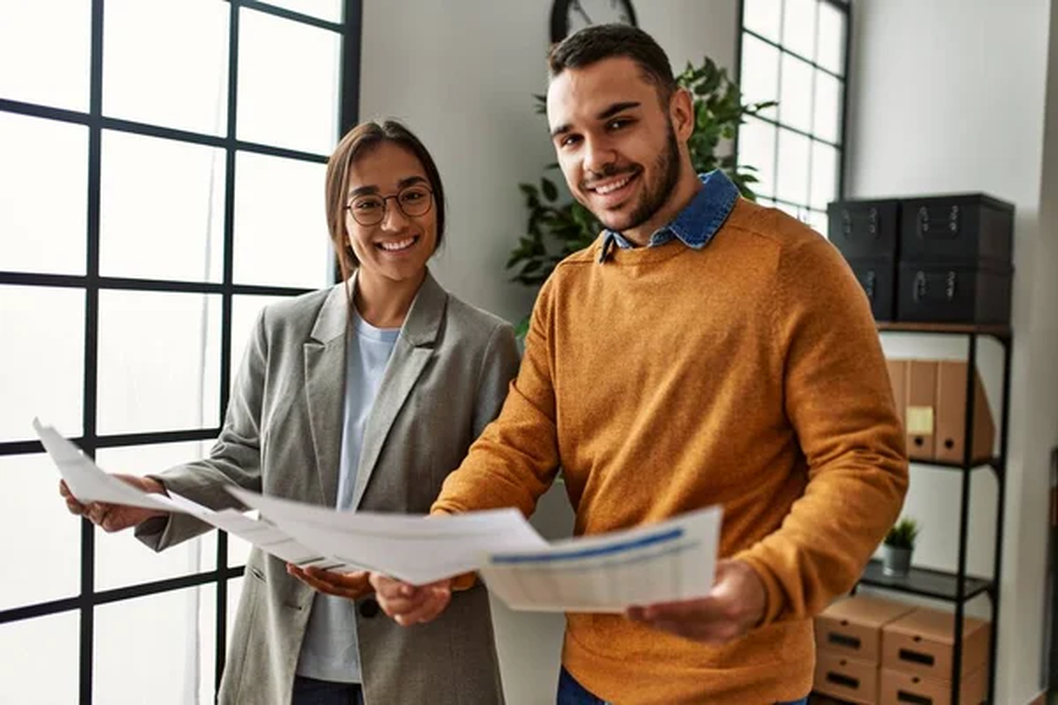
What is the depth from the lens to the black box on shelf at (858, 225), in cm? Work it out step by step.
Edge pixels: (827, 229), (897, 229)
Real size parallel to the image plane: about 25.4 cm
Apparent size = 897 - 827 = 70 px
Focal length: about 920 px
Distance = focal length * real size / apparent size = 920 * 25.4 / 70 = 333.8 cm
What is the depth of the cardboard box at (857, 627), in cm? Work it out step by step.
Edge pixels: (821, 613), (907, 613)
Real size parallel to the image plane: about 31.0 cm
Apparent size = 907 - 821 = 86 px
Distance = focal length * real size / apparent size = 920 * 31.0 / 86 = 331.6 cm
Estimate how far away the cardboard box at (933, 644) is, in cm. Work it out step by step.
Edge pixels: (882, 634), (988, 654)
Real size parallel to the image plane: about 37.6 cm
Apparent size = sqrt((988 - 882)^2 + (654 - 634)^2) = 108 px
Distance = focal length * real size / apparent size = 920 * 37.6 / 108 = 320.3 cm
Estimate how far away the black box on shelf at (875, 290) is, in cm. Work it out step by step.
Edge pixels: (877, 259), (877, 321)
Real size parallel to the image plane: about 22.1 cm
Apparent size = 321 - 259 = 62 px
Distance = focal length * real size / apparent size = 920 * 22.1 / 62 = 327.9 cm
